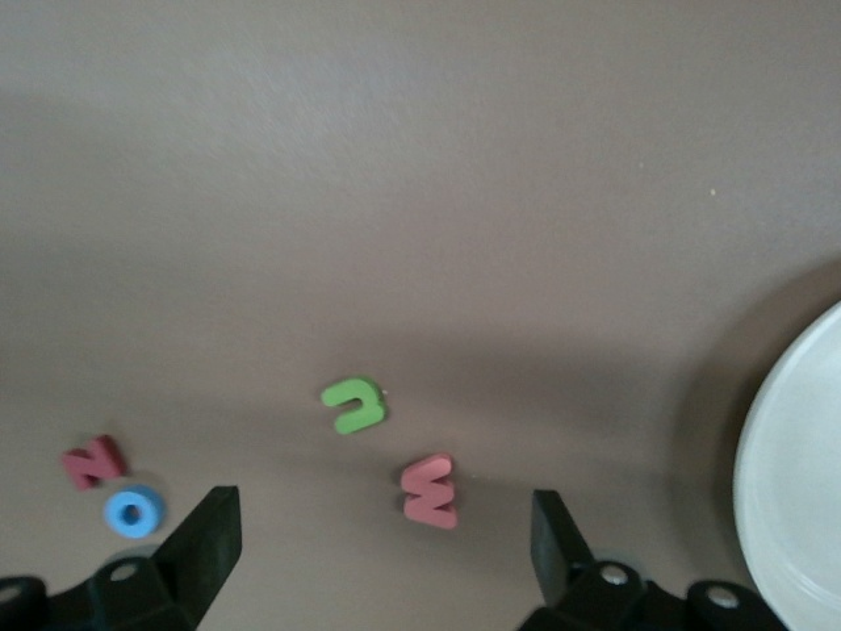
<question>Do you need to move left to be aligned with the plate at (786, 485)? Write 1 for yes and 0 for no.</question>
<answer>0</answer>
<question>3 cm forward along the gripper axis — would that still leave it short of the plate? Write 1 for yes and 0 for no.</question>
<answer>1</answer>
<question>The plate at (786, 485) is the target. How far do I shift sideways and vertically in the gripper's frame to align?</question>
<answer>right by 17.7 cm, then down by 2.5 cm</answer>
